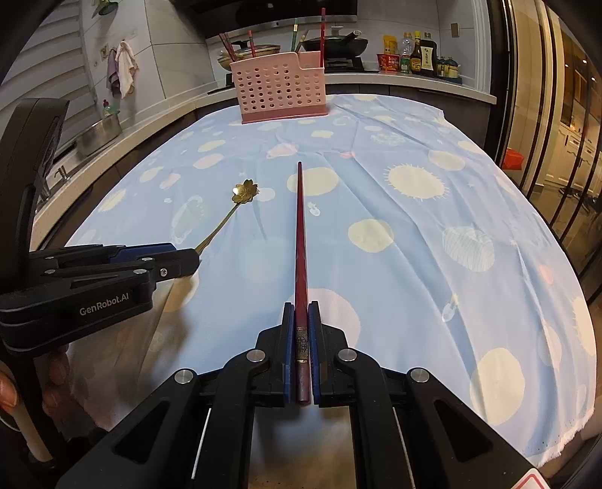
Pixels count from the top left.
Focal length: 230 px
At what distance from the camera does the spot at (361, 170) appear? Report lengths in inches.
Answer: 9.2
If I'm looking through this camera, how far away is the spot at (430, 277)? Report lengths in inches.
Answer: 5.2
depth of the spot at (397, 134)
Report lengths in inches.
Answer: 12.2
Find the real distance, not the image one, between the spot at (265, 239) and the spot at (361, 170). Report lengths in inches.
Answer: 5.2
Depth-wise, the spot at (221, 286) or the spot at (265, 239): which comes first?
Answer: spot at (221, 286)
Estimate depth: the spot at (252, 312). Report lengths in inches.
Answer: 5.2
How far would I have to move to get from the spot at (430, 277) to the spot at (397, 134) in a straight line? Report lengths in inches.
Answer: 10.8
